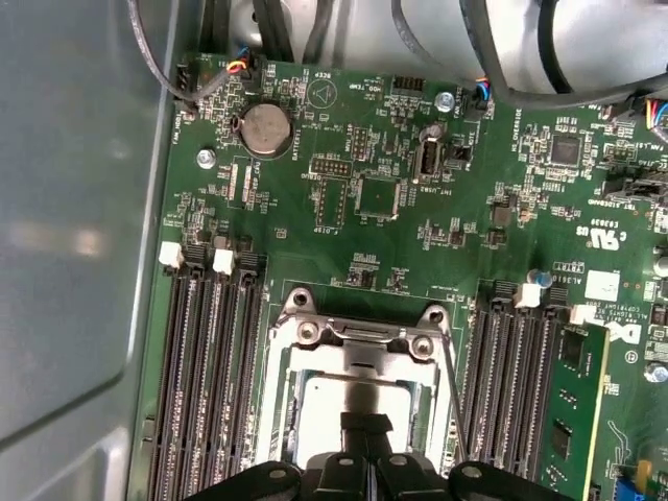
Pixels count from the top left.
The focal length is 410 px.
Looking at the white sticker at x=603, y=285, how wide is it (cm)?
about 1.4 cm
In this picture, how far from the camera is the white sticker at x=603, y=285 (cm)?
about 16.8 cm
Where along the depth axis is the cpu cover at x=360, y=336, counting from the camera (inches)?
about 6.5 in
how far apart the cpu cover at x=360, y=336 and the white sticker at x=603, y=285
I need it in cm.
about 10.2 cm
